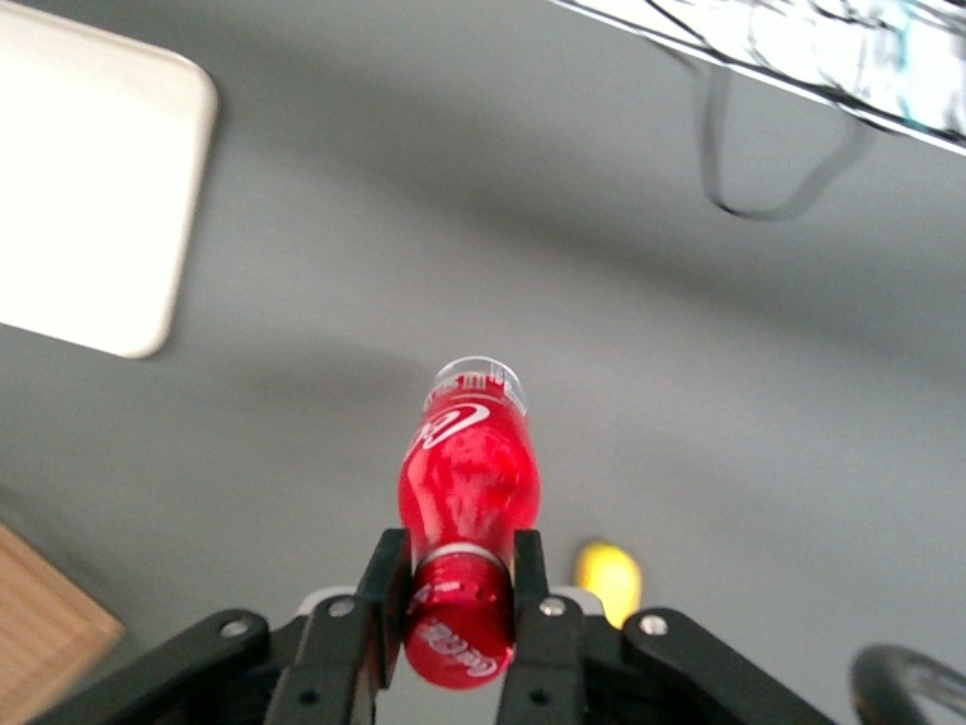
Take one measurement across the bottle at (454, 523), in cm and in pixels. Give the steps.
Actual span: about 3.8 cm
Edge pixels: (403, 523), (533, 523)
Span in pixels = 533 - 403 = 130 px
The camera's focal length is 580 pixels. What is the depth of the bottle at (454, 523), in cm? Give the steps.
Depth = focal length * actual span / span in pixels = 580 * 3.8 / 130 = 17.0 cm
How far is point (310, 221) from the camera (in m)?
0.520
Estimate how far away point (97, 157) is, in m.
0.510
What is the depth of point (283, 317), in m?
0.530
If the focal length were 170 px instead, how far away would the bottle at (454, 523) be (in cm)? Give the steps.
Depth = focal length * actual span / span in pixels = 170 * 3.8 / 130 = 5.0 cm
